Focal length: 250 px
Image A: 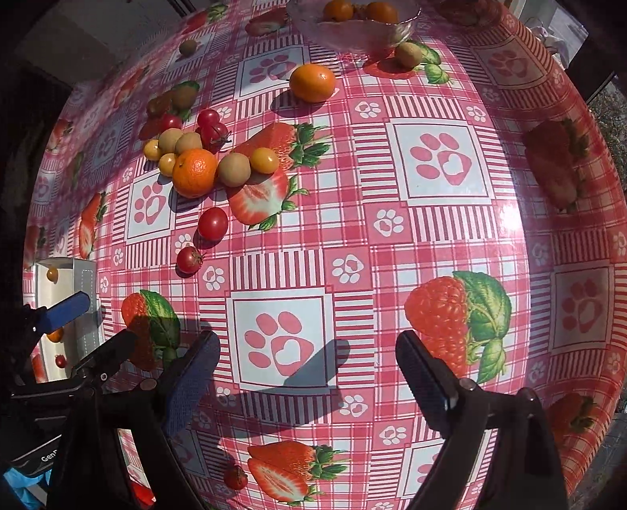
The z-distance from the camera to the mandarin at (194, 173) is 15.2 cm.
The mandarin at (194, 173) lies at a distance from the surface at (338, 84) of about 14.0 cm.
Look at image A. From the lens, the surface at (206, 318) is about 16.9 cm away.
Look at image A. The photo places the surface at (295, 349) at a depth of 15.4 cm.
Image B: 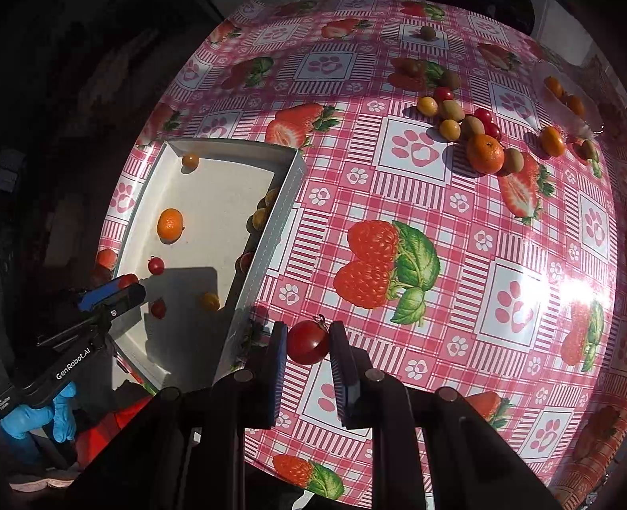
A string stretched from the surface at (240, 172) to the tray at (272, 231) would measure 9.8 cm.
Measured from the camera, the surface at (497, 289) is 16.9 cm away.
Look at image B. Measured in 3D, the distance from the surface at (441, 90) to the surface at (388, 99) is 6.3 cm.
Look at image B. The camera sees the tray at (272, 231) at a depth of 20.9 cm.
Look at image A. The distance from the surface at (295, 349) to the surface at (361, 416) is 6.9 cm.
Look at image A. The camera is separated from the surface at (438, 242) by 14.7 cm.
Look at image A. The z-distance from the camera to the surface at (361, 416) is 14.1 cm.
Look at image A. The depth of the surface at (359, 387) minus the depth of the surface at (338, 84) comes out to -2.9 cm.
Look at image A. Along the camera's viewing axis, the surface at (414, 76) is 16.3 cm out.
